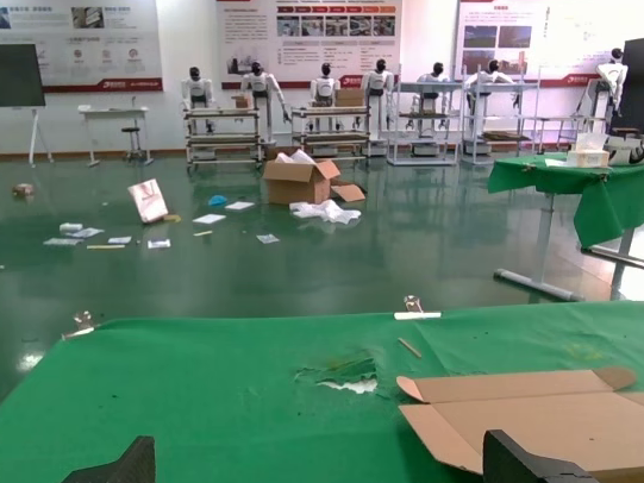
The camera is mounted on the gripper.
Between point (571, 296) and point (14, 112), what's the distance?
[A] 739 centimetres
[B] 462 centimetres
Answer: [A] 739 centimetres
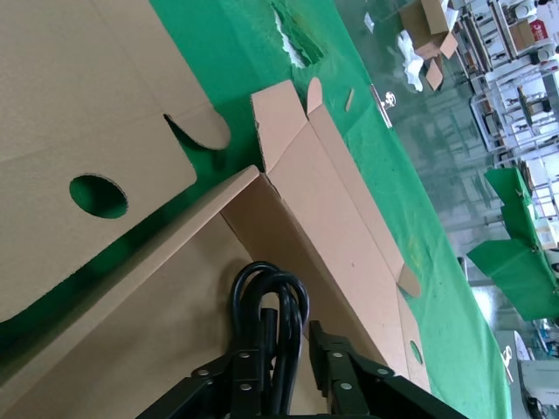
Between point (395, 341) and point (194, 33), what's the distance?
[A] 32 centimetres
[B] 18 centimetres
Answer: [A] 32 centimetres
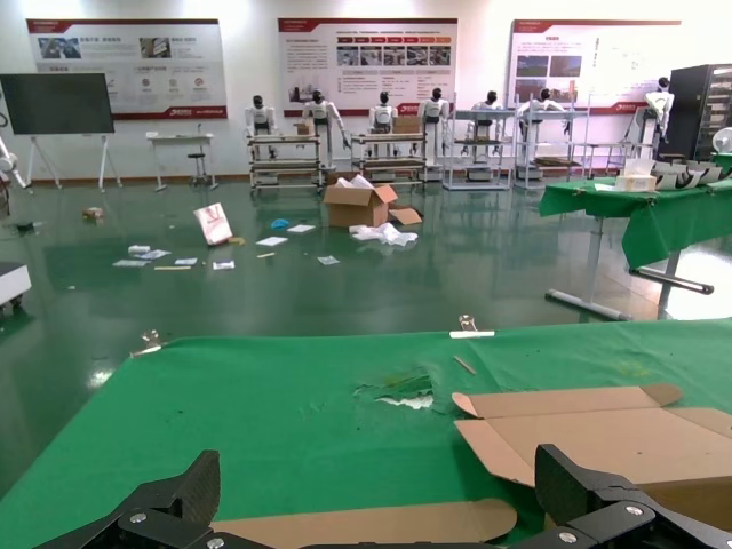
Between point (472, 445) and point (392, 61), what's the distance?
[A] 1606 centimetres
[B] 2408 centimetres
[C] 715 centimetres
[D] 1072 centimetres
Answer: [C] 715 centimetres
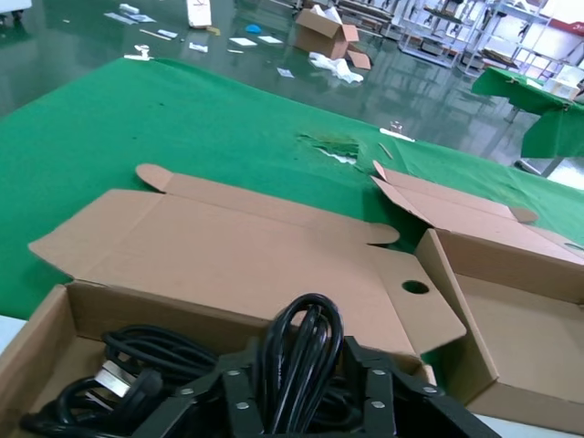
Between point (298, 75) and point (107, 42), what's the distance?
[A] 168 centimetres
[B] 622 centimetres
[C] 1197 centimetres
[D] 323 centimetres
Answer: [A] 168 centimetres
